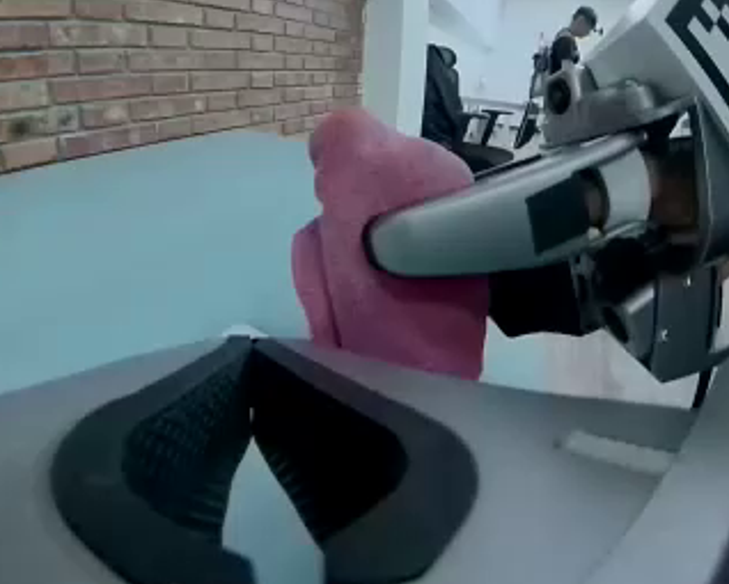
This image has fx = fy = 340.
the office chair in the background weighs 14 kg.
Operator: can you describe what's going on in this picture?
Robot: a robot gripper is holding a bunched-up pink cloth above a pale blue surface, with another gripper's dark jaws in the foreground. behind it there's a brick wall on the left and a bright room with a black office chair on the right. a person in a dark cap is standing in the background.
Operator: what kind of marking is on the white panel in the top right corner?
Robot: black and white blocky pattern
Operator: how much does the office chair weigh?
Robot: 14 kg
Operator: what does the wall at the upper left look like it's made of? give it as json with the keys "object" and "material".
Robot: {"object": "wall", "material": "brick"}
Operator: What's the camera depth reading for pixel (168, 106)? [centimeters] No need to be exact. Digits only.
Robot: 64
